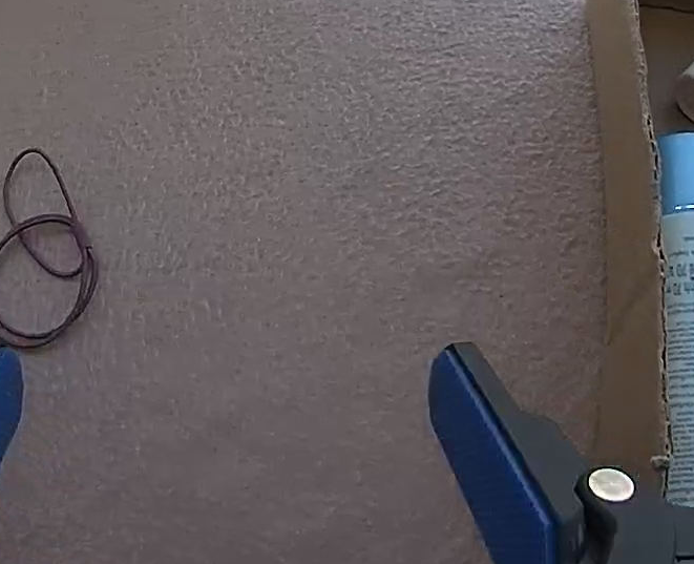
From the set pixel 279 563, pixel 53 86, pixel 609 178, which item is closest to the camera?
pixel 279 563

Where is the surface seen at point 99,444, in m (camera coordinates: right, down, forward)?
(-0.077, 0.055, 0.194)

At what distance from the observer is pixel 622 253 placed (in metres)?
0.18

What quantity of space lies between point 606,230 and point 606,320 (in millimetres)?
30

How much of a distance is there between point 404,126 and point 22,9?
206mm

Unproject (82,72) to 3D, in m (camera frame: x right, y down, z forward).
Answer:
(-0.114, -0.090, 0.255)

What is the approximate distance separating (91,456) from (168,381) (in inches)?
1.40

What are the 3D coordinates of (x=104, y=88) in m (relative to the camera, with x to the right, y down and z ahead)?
(-0.101, -0.080, 0.249)

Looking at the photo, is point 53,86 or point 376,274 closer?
point 376,274

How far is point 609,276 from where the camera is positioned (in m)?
0.20

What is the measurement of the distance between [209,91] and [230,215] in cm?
5.7

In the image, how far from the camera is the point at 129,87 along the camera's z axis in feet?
0.81

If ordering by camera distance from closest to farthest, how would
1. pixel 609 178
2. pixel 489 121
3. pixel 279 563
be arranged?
pixel 279 563 → pixel 609 178 → pixel 489 121

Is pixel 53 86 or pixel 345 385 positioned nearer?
pixel 345 385

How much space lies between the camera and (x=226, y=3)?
0.26 meters

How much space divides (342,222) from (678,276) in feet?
0.36

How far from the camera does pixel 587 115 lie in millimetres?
224

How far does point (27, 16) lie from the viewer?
0.27 metres

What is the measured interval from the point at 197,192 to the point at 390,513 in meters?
0.13

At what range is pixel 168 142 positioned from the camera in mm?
235

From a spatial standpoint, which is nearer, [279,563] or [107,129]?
[279,563]

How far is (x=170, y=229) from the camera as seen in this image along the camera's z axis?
0.22 metres

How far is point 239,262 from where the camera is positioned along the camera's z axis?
21.5 centimetres
